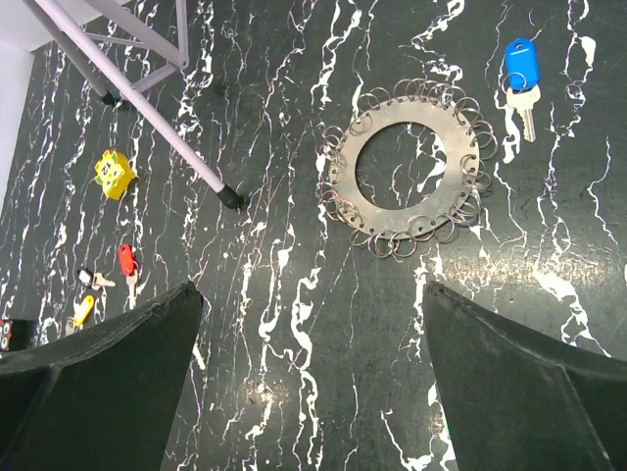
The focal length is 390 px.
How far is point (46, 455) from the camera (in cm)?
6.7
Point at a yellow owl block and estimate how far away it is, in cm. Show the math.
Pixel: (114, 177)
Edges: (103, 187), (126, 156)
Span in the image = √((126 - 103)² + (187 - 156)²) = 39 px
True span ≈ 5.7 cm
Distance = focal length · true span / span in the image = 390 · 5.7 / 39 = 57.0 cm
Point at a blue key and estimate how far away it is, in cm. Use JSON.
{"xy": [521, 61], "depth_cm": 32.0}
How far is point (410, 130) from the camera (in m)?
0.36
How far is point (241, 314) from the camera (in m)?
0.42
